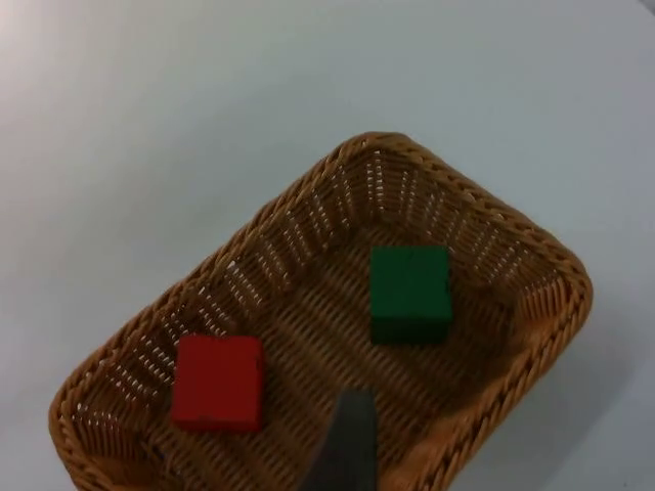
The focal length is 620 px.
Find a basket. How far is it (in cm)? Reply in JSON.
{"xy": [481, 204], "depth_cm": 40.4}
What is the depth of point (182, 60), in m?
0.573
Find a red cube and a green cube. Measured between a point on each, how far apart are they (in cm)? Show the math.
Red cube: pixel (216, 382), depth: about 36.0 cm
Green cube: pixel (409, 291), depth: about 38.0 cm
Offset across the image: about 12.5 cm
Depth offset = 38.0 - 36.0 = 2.0 cm
Total distance = sqrt(offset across the image^2 + depth offset^2) = sqrt(12.5^2 + 2.0^2) = 12.7 cm
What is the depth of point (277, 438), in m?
0.394
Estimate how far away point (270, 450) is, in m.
0.391
